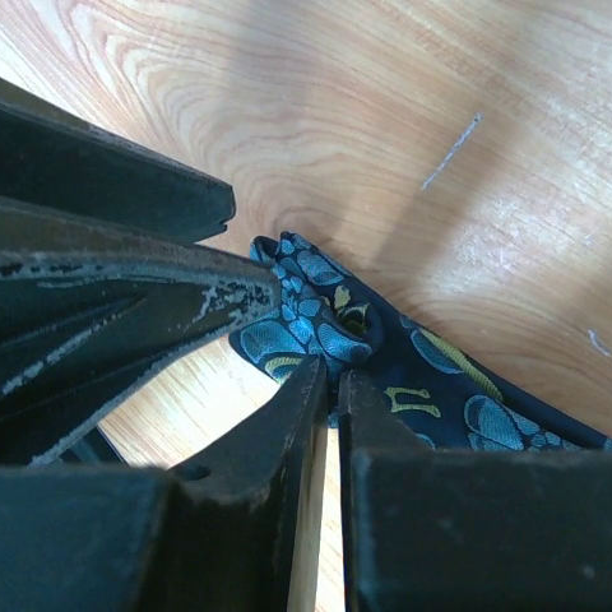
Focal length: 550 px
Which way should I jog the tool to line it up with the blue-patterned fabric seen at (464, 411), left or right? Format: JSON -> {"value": "right"}
